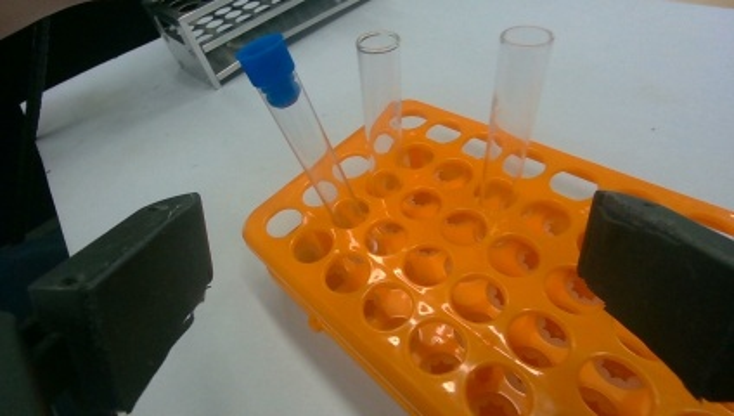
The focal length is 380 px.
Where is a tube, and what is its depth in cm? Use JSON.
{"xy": [263, 56], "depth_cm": 11.3}
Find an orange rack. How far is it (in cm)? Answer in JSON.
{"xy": [442, 290], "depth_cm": 13.5}
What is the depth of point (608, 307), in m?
0.078
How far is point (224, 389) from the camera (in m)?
0.178
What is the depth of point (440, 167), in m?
0.179
